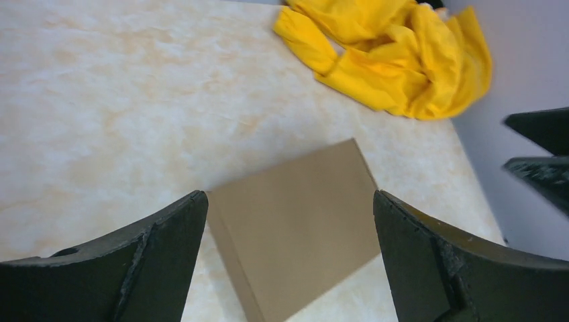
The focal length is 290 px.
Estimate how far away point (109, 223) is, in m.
0.355
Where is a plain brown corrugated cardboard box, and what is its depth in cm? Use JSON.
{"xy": [291, 214], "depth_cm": 39.5}
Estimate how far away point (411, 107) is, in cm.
63.9
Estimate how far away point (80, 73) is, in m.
0.392
